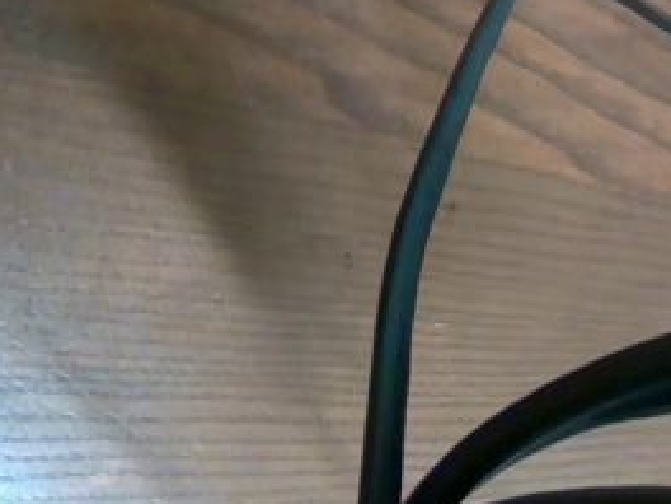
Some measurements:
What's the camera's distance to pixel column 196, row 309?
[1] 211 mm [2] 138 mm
[1]
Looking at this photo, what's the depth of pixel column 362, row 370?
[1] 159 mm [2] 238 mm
[2]
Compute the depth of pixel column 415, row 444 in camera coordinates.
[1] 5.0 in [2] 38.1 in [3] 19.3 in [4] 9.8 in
[4]
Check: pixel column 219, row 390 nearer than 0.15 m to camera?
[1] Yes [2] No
[2]
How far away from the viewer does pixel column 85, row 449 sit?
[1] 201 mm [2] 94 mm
[1]
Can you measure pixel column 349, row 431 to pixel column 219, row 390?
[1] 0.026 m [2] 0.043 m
[2]
